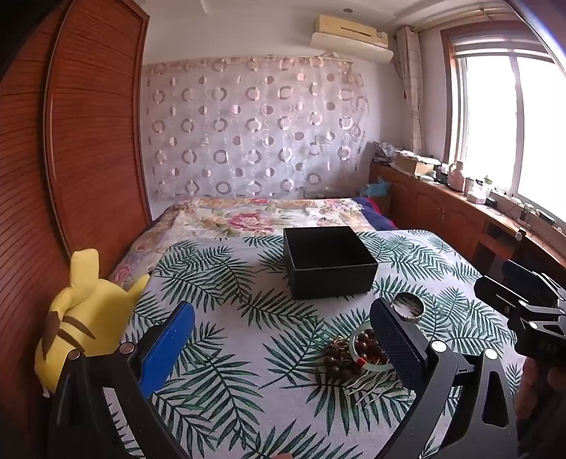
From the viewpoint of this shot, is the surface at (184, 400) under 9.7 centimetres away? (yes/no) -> No
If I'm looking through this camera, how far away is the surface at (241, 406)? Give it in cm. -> 16.9 centimetres
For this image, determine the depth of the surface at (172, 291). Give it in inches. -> 12.4 inches
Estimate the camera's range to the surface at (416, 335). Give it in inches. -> 2.7 inches
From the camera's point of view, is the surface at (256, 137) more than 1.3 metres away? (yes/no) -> Yes
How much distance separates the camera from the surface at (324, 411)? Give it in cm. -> 16.4 centimetres
